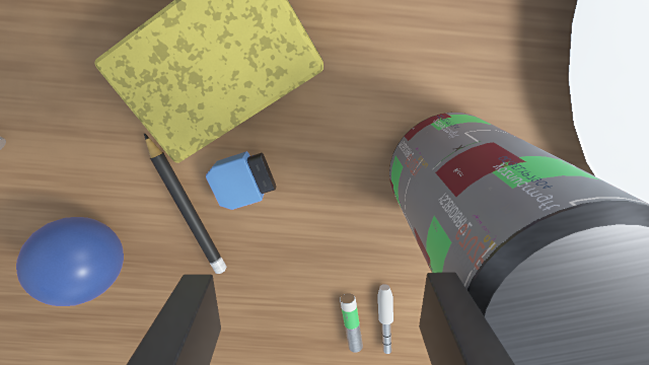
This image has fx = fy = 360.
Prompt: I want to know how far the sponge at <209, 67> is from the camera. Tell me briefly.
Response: It's roughly 15.5 cm from the lens.

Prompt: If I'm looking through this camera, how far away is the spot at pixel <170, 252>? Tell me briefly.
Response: The depth is 23.0 cm.

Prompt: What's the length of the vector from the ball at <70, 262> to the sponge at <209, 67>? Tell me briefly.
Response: 12.3 cm

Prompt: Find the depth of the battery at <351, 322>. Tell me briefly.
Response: I'd say 24.0 cm.

